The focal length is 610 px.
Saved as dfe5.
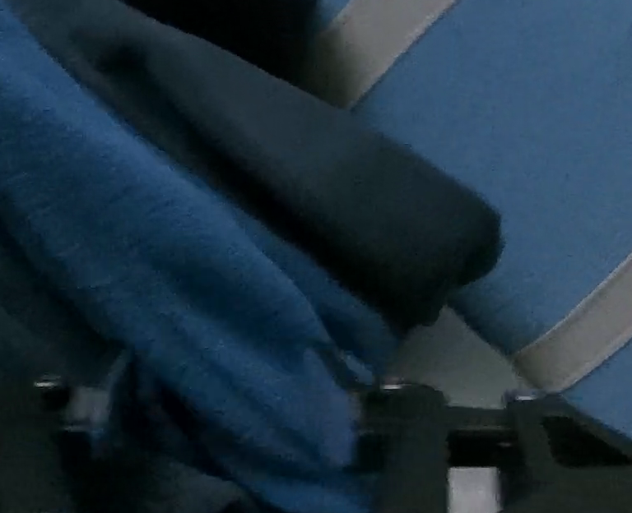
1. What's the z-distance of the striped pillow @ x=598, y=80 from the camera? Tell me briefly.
Approximately 31.3 cm.
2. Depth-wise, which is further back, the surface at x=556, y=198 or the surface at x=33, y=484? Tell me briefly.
The surface at x=556, y=198 is further.
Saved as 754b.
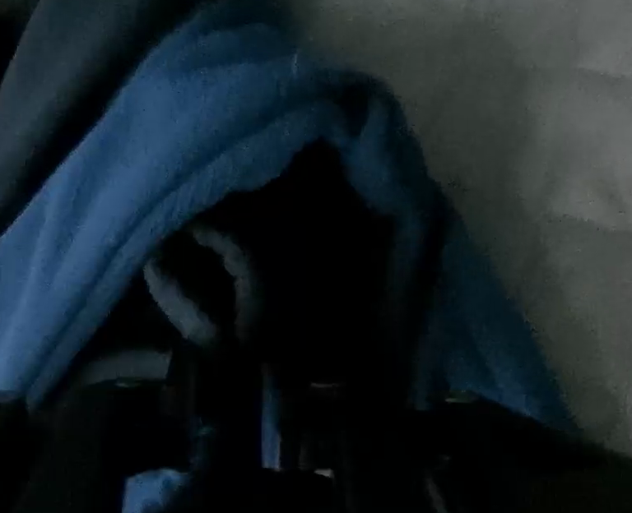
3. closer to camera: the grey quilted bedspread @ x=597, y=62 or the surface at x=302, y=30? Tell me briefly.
The grey quilted bedspread @ x=597, y=62, I think.
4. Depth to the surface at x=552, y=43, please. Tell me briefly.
It's 17.9 cm away.
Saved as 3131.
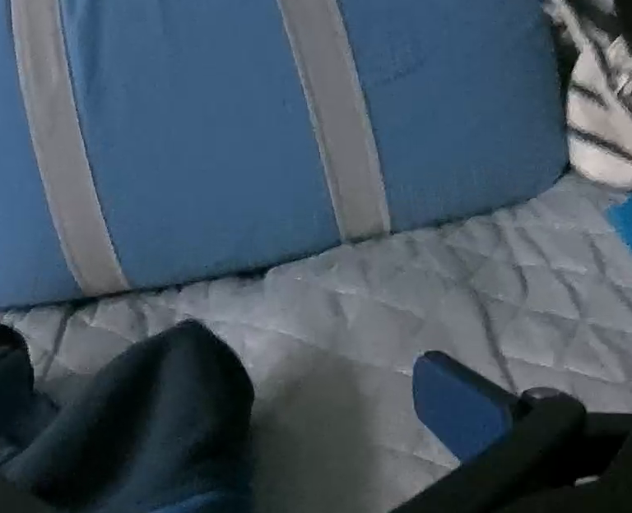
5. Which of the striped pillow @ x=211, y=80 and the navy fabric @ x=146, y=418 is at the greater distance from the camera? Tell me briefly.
It would be the striped pillow.
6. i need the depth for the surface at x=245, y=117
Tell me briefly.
Close to 44.5 cm.
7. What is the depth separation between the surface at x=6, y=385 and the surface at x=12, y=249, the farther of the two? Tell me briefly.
About 36.5 cm further away.
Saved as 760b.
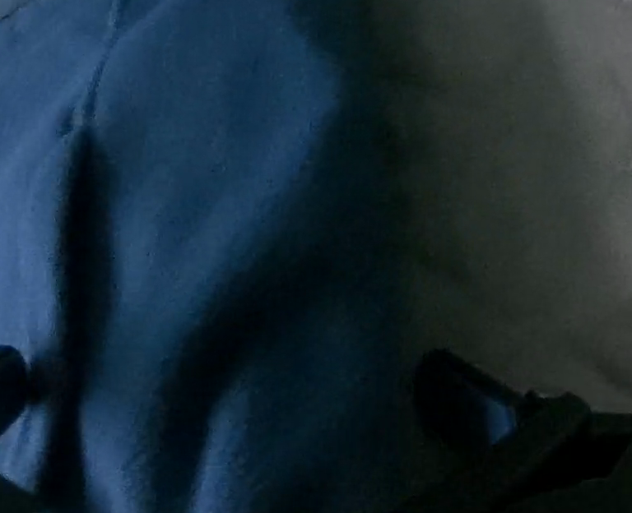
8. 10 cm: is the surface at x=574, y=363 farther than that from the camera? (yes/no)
yes
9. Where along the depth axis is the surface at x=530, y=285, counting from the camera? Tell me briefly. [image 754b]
The depth is 16.6 cm.
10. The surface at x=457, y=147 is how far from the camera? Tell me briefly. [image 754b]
18.9 cm or so.
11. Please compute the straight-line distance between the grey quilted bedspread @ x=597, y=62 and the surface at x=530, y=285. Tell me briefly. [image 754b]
I get 7.3 cm.
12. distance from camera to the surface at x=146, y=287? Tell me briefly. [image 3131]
That's 50.1 cm.
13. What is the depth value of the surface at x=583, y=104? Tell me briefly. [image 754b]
About 17.0 cm.
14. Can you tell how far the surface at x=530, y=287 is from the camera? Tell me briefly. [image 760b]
Depth: 16.4 cm.
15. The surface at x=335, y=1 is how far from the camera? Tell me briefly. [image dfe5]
I'd estimate 33.1 cm.
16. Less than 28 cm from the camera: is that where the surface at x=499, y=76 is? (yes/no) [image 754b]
yes
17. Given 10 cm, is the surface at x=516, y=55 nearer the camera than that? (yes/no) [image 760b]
no
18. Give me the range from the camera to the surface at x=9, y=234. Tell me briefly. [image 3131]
Roughly 47.1 cm.
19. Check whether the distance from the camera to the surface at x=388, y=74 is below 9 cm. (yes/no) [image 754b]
no
